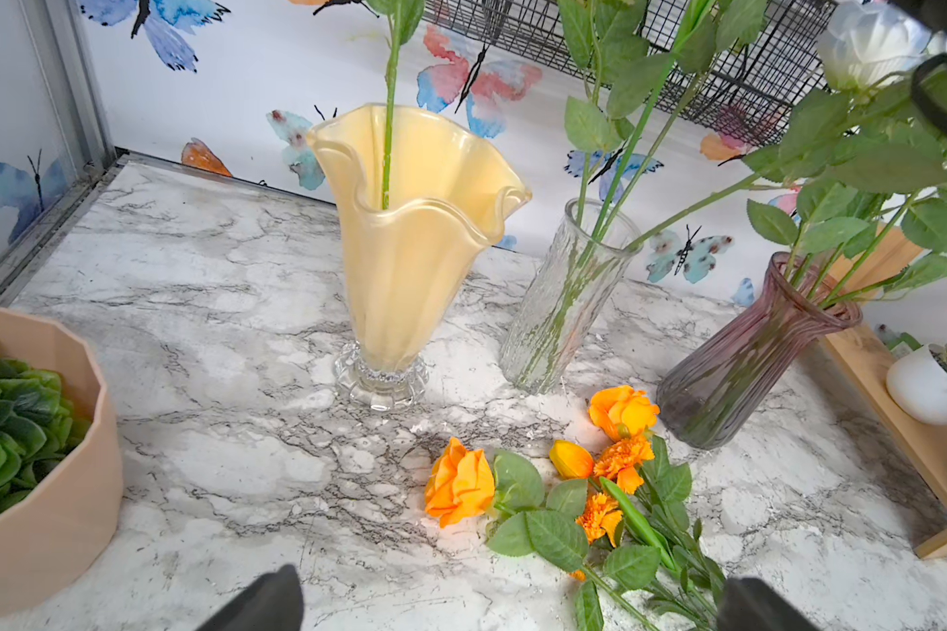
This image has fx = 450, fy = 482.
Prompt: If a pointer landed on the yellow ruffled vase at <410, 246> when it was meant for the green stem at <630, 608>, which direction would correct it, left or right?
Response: right

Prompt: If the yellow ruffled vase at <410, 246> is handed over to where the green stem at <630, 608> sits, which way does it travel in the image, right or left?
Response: right

